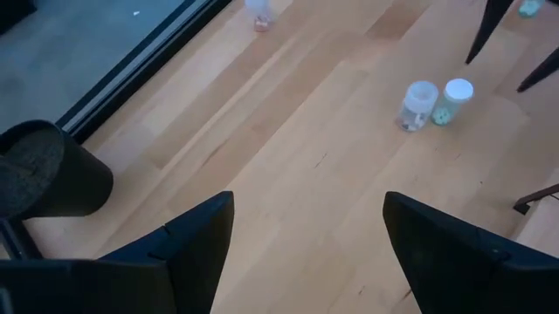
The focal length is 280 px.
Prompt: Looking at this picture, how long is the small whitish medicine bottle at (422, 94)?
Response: 2.6 inches

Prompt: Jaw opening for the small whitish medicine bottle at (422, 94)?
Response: 1.3 inches

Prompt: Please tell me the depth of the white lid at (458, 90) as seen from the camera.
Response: 11.7 inches

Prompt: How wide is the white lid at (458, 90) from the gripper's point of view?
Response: 1.1 inches

